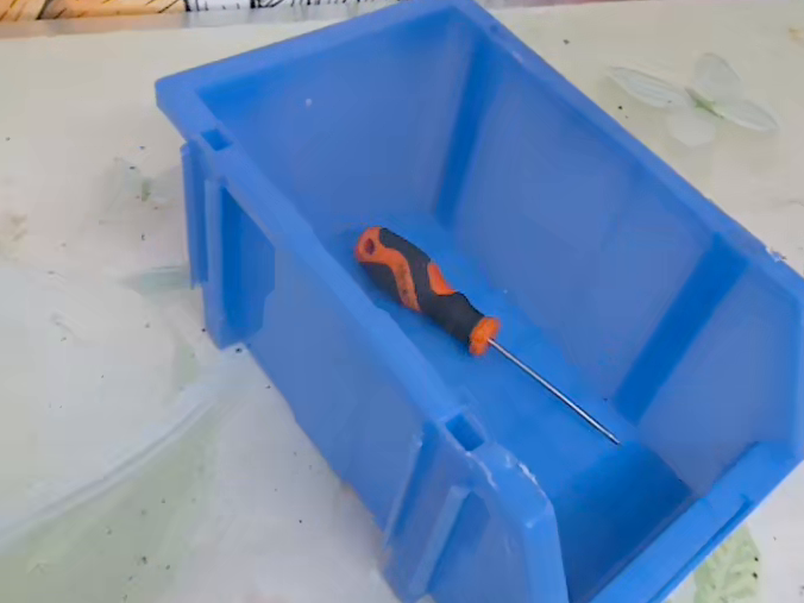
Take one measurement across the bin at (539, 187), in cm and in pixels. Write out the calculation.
Actual size ≈ 25.0 cm
Edges: (222, 62), (712, 552)
Size in the image = sqrt((712 - 222)^2 + (552 - 62)^2) = 693 px
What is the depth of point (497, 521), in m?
0.234
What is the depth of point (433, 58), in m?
0.372
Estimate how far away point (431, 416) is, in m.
0.231
